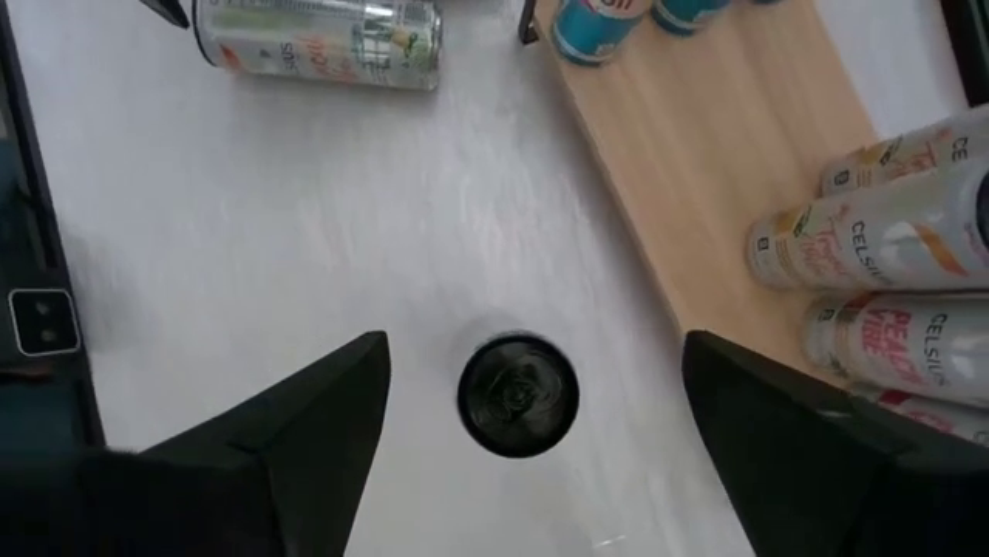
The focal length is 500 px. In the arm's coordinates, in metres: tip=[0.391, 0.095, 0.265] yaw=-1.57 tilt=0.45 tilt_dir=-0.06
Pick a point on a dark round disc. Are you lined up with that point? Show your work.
Dark round disc: at (518, 393)
Going straight down, the gripper lands at: (508, 342)
Offset right in the image ≈ 0.004 m
Offset up in the image ≈ -0.023 m
Image right, in the arm's axes = (cos(yaw), sin(yaw)) = (cos(-1.57), sin(-1.57)) = (0.001, -1.000)
Image up, in the arm's axes = (-sin(yaw), cos(yaw)) = (1.000, 0.001)
Move = offset right × image right + offset up × image up = 0.004 × (0.001, -1.000) + (-0.023) × (1.000, 0.001) = (-0.023, -0.004) m
Target = tip + move = (0.391, 0.095) + (-0.023, -0.004) = (0.368, 0.091) m
Distance to move = √((-0.023)² + (-0.004)²) = 0.023 m
Lined up (within 0.02 m)? 0.023 ≥ 0.02, so no
